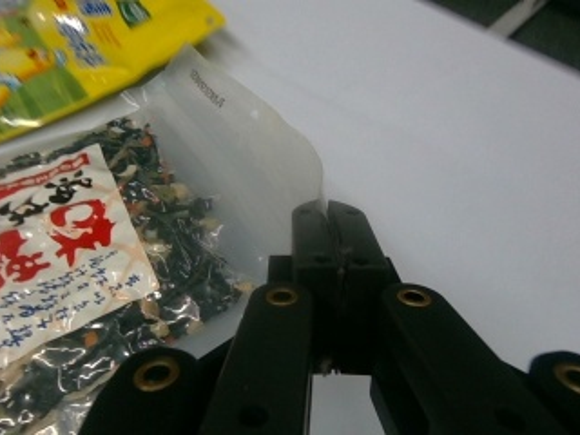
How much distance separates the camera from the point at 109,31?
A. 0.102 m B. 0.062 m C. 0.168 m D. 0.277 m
D
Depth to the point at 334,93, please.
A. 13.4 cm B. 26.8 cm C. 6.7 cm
B
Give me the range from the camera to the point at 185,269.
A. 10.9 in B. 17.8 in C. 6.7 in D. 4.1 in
C
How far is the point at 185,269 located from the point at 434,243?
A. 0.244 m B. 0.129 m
B
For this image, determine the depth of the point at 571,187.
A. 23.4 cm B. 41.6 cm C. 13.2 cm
A
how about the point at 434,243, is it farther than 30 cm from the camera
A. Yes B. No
B
